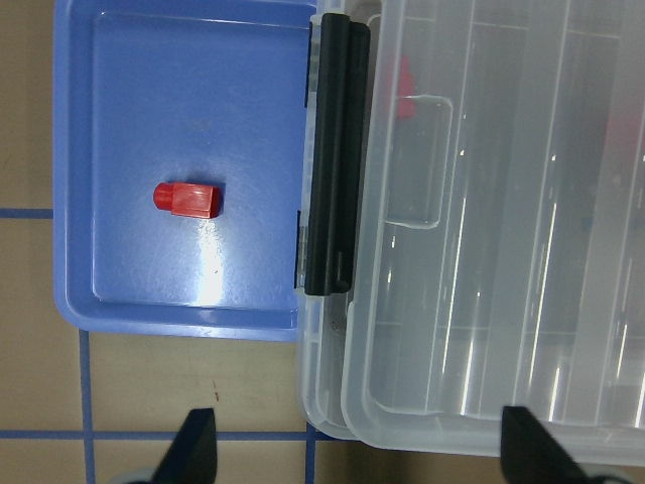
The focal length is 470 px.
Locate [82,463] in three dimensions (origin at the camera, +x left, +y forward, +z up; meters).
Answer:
(0.266, 0.505, -0.241)

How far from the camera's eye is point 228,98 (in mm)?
462

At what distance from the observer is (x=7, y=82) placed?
1.490 ft

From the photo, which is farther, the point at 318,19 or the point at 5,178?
the point at 5,178

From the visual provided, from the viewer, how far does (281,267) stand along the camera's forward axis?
484 mm

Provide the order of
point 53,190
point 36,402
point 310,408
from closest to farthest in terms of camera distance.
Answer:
point 310,408
point 53,190
point 36,402

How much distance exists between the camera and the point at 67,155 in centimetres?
44.2

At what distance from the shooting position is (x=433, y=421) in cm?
34.0

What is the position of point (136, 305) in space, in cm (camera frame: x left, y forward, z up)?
(19.7, 48.2, -6.6)

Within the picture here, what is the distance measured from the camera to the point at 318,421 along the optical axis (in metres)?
0.321

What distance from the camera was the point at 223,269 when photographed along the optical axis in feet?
1.584

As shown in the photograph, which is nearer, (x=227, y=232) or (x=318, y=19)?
(x=318, y=19)

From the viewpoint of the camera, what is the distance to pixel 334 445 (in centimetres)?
51.1

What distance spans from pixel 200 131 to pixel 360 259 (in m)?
0.246

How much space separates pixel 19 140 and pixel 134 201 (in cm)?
12.6

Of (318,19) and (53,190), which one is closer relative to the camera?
(318,19)

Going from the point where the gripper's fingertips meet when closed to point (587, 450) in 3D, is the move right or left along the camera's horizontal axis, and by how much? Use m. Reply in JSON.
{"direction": "right", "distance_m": 0.173}

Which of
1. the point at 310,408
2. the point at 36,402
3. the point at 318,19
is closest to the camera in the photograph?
the point at 318,19

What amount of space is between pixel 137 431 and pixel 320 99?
41.2 cm

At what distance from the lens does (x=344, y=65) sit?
0.295 m

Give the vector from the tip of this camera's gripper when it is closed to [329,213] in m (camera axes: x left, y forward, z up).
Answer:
(0.010, 0.146, 0.077)

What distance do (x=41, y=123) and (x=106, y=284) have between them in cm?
17.2

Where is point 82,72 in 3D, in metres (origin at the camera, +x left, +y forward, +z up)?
(0.235, 0.446, 0.163)

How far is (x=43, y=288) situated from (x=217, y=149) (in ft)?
0.757

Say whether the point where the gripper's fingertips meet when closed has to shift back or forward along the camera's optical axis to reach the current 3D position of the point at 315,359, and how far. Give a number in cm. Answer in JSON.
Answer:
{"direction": "forward", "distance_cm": 15.9}

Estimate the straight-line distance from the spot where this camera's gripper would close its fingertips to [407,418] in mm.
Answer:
200

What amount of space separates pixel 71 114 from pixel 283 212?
221 mm
